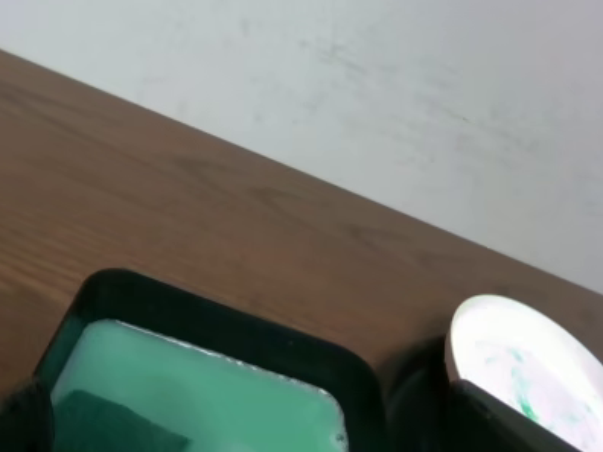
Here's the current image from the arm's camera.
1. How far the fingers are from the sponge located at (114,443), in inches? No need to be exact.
7 in
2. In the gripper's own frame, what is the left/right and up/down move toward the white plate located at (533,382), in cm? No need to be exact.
24 cm right, then 22 cm down
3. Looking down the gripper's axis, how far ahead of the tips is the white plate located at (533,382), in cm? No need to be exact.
24 cm
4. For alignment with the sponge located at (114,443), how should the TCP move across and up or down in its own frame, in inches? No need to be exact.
3 in left, then 5 in down
